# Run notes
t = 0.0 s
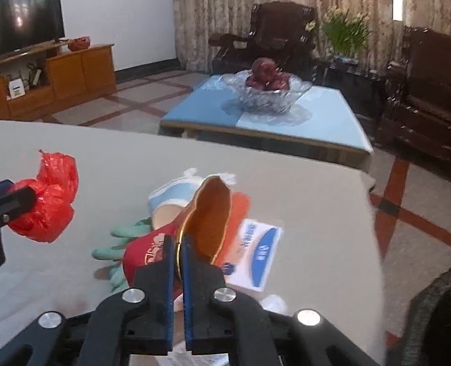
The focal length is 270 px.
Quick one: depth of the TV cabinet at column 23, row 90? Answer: 208.5 cm
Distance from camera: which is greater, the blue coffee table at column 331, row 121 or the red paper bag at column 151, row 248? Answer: the blue coffee table
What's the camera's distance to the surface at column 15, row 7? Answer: 163.8 cm
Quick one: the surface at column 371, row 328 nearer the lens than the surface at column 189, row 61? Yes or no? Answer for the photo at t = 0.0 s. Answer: yes
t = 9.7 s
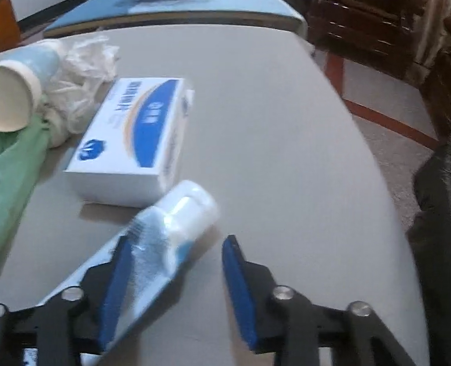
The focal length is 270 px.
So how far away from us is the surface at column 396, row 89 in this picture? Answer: 140.8 cm
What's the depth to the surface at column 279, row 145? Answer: 19.9 cm
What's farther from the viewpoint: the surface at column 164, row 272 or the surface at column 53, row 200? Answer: the surface at column 53, row 200
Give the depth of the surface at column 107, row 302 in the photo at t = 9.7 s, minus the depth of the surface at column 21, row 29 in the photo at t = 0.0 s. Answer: -173.7 cm
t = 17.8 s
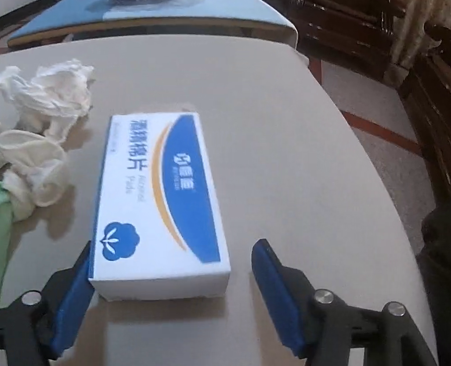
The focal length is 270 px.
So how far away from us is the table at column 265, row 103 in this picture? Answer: 23.8 cm
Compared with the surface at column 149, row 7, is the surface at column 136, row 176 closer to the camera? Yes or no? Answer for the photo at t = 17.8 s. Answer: yes
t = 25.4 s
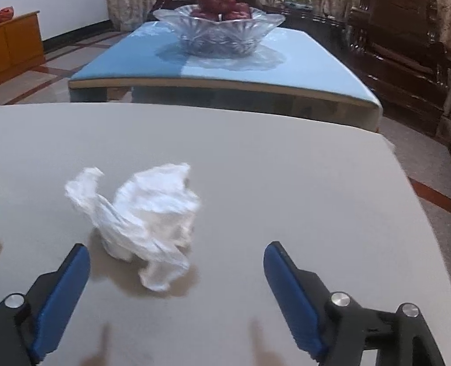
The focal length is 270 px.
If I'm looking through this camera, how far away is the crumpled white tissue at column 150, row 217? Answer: 14.2 cm
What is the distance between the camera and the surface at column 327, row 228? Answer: 20.6 cm
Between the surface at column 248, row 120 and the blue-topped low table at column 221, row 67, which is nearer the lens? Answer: the surface at column 248, row 120
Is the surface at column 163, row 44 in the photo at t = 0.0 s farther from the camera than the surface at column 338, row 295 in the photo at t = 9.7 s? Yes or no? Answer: yes
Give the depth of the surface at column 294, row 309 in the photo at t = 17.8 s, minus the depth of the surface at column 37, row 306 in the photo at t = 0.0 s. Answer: -17.0 cm
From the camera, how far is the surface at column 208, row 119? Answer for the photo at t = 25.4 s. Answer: 31.2 cm
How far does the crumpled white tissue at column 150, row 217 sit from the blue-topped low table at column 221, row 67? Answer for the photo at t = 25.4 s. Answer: 38.8 cm
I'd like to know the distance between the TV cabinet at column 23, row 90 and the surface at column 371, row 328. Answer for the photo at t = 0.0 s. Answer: 308.7 cm
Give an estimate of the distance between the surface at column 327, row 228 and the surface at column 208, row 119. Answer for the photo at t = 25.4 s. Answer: 18.4 cm
